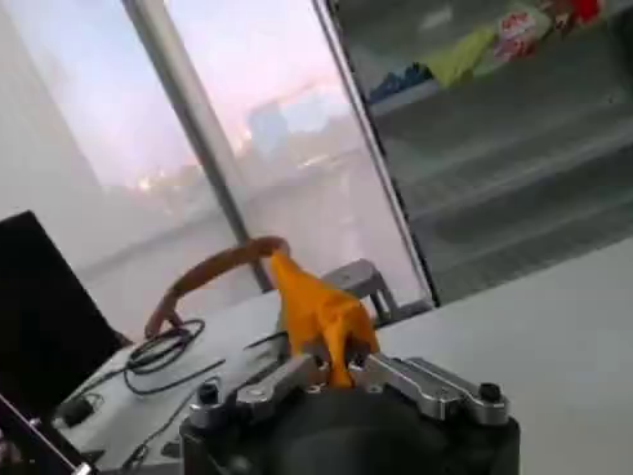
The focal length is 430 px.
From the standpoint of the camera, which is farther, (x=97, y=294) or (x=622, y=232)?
(x=97, y=294)

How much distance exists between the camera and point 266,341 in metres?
0.82

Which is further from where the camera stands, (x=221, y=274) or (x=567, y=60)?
(x=221, y=274)

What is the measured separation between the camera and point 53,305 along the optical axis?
0.74 meters

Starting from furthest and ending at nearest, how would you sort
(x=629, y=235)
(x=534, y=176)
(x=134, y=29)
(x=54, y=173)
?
1. (x=54, y=173)
2. (x=134, y=29)
3. (x=629, y=235)
4. (x=534, y=176)

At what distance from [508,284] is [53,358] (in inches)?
29.95

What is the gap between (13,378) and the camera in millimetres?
636

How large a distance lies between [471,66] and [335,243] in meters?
1.01

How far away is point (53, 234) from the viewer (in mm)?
2066

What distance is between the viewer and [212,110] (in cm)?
185.1

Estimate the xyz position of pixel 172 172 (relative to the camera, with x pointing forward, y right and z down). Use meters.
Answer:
(1.951, -0.667, -0.299)

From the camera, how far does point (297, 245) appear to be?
6.629 ft

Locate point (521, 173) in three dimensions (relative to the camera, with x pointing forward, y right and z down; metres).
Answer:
(1.299, 0.621, -0.193)

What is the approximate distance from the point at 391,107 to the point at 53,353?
41.40 inches

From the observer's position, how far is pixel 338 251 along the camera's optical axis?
79.02 inches

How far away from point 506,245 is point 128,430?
58.53 inches

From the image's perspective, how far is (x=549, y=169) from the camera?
127.4 centimetres

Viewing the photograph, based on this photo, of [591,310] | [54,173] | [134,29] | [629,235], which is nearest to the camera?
[591,310]

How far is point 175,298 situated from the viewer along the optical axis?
170.1cm

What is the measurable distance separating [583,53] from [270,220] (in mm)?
1377

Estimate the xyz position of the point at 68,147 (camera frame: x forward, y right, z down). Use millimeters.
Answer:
(1936, -1143, -413)

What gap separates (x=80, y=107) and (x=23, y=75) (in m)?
0.27
